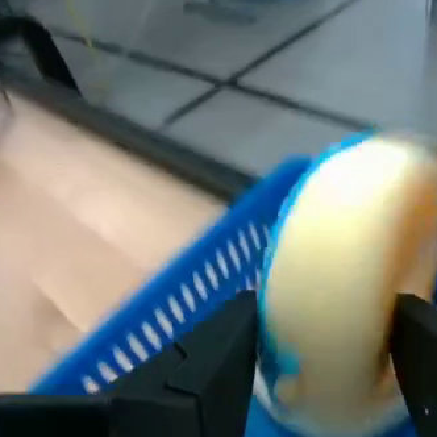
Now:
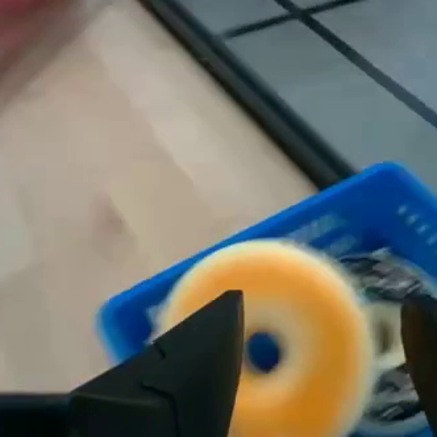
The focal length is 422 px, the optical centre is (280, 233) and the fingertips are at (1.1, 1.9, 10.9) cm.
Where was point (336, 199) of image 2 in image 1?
[253, 208]
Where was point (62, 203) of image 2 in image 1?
out of view
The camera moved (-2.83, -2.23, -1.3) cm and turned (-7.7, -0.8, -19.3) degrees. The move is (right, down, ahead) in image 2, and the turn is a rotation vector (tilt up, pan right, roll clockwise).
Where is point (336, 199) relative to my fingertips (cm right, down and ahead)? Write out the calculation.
In image 1: (253, 208)
Lens distortion: small
With the camera's turn undone = (253, 208) rotated by (7.7, 0.8, 19.3) degrees = (278, 145)
Shift in x = 278 − 336 = -58 px
Pixels from centre = 278 − 280 = -2 px
Depth = (focal length × move right − pixels from centre × move ahead) ÷ shift = (422 × (-2.83) − (-2) × (-1.3)) ÷ (-58) = (-1194.26 − 2.6) ÷ (-58) = -1196.86 ÷ (-58) = 20.6 cm
Right of the camera = (x − centre x) × depth ÷ focal length = (336 − 280) × 20.6 ÷ 422 = 2.7 cm
Down from the camera = (y − centre y) × depth ÷ focal length = (199 − 233) × 20.6 ÷ 422 = -1.7 cm
Offset = (right, down, depth) − fingertips = (2.7, -1.7, 20.6) − (1.1, 1.9, 10.9) = (1.6, -3.6, 9.7) cm
Would the fingertips close on that exact spot? no
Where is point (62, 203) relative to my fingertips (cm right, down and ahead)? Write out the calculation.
In image 1: out of view, so can't triangulate
Depth ≈ 25.3 cm
Right of the camera = (x − centre x) × depth ÷ focal length = (62 − 280) × 25.3 ÷ 422 = -13.1 cm
Down from the camera = (y − centre y) × depth ÷ focal length = (203 − 233) × 25.3 ÷ 422 = -1.8 cm
Offset = (right, down, depth) − fingertips = (-13.1, -1.8, 25.3) − (1.1, 1.9, 10.9) = (-14.2, -3.7, 14.4) cm
Would the fingertips close on that exact spot? no
